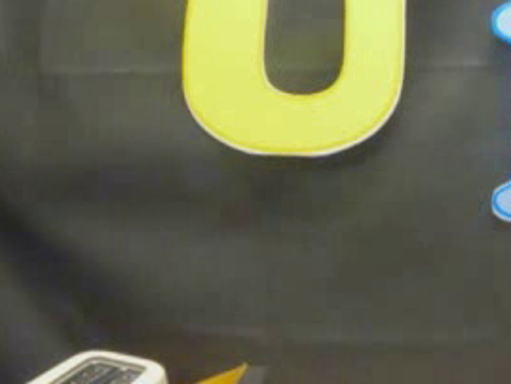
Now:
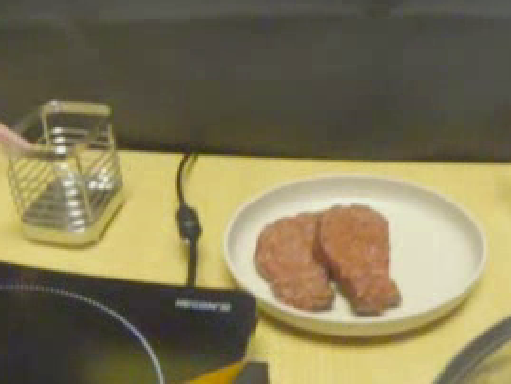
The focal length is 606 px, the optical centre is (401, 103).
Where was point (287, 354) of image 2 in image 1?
out of view
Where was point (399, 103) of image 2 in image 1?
out of view
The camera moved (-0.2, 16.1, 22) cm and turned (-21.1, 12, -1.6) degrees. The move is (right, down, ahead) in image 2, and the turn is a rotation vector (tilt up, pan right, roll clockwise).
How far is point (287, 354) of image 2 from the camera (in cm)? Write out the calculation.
In image 1: out of view, so can't triangulate
Depth by eye ≈ 38.1 cm
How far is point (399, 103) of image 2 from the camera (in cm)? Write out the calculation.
In image 1: out of view, so can't triangulate
Depth by eye ≈ 66.8 cm
